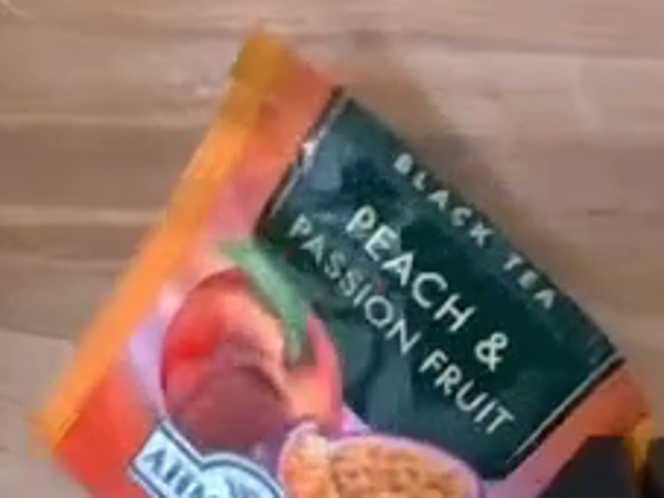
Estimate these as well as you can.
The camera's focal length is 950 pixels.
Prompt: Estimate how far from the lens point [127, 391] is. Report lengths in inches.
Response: 4.9 inches

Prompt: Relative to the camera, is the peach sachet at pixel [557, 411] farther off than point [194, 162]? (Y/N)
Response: N

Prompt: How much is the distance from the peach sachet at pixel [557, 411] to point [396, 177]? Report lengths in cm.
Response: 3.0 centimeters

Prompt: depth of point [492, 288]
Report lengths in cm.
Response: 9.8 centimeters

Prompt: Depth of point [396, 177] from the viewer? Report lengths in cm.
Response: 10.2 centimeters

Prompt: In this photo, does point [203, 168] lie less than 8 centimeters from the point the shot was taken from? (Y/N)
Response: N

